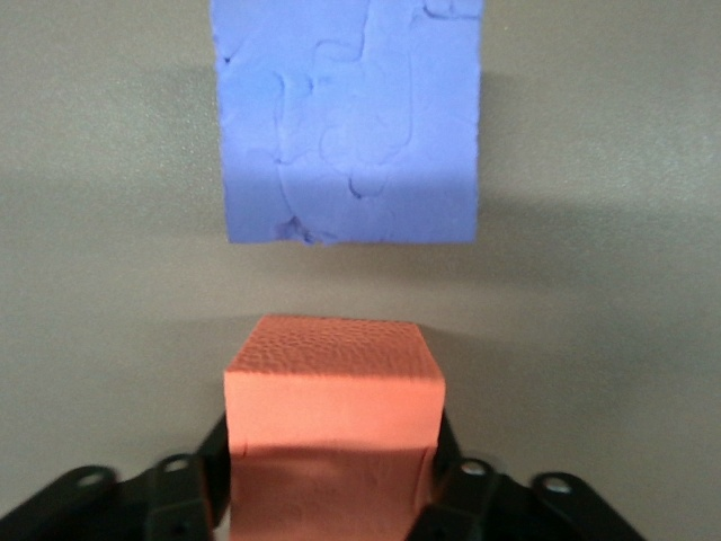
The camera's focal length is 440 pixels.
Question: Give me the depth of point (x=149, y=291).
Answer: The camera is 17.1cm from point (x=149, y=291).

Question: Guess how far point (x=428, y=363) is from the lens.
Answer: Roughly 12.8cm.

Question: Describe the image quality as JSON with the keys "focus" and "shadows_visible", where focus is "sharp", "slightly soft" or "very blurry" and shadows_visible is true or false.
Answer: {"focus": "slightly soft", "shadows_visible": true}

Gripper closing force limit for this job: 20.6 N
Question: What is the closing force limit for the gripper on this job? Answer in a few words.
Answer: 20.6 N

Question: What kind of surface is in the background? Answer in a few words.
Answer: A plain, smooth grey surface

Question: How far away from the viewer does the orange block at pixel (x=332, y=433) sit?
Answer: I'd say 11.9cm.

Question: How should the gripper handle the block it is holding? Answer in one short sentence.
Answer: Keep a gentle, steady grip on its sides so its surface isn't dented.

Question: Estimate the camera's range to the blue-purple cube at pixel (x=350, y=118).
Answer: 10.1cm or so.

